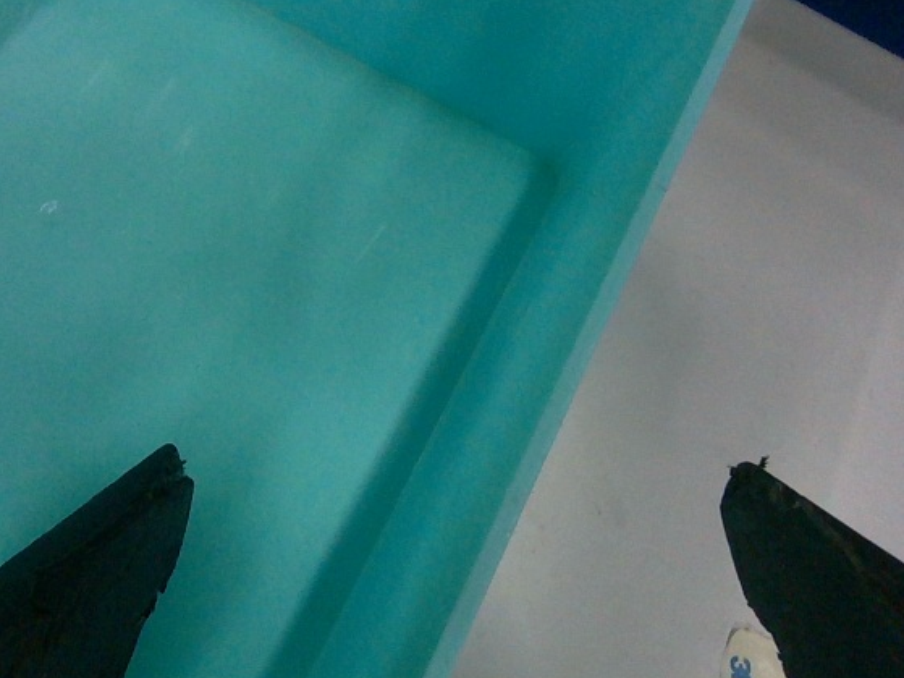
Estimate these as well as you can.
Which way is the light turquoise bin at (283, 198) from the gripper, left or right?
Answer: left
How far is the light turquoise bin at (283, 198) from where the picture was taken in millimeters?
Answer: 232
